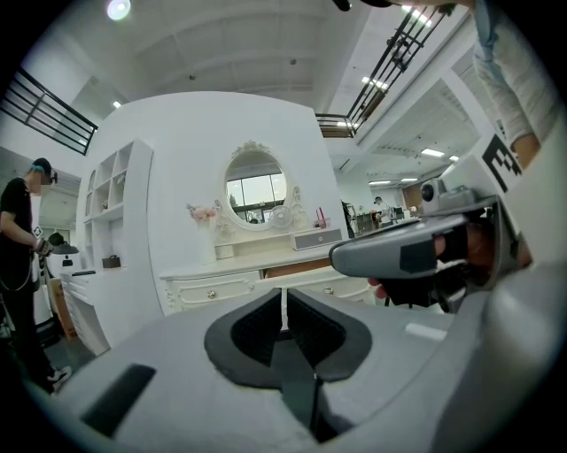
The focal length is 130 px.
camera to the table at <258, 265> longer than camera to the spot at pixel <263, 247>?
Nope
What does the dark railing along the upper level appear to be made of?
The railing appears to be made of metal.
I want the one farther from the camera, the spot at pixel <396, 144> or the spot at pixel <298, 121>.
The spot at pixel <396, 144>
The table at <258, 265> from the spot at pixel <394, 273>, distance? Give it in cm.
48.6 centimetres
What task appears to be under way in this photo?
Operating grippers near a dressing table
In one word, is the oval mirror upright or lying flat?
Upright
From where this photo was taken, how far away is the spot at pixel <392, 179>? Give it in cm.
471.7 centimetres
